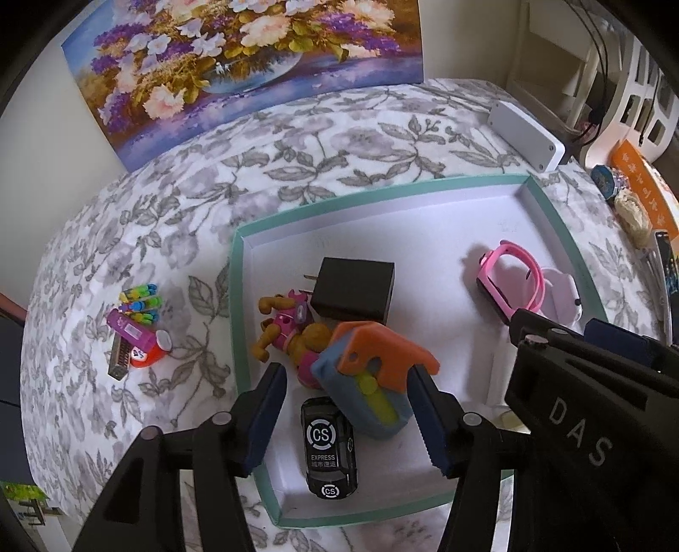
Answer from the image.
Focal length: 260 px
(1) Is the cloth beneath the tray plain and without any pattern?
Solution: No, it has a floral pattern.
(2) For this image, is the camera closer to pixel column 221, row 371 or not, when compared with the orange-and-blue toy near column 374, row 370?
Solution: No.
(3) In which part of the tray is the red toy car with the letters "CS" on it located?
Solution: The toy car marked "CS" is black rather than red, and it is in the near left part of the tray.
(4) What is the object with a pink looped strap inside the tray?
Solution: A wristwatch
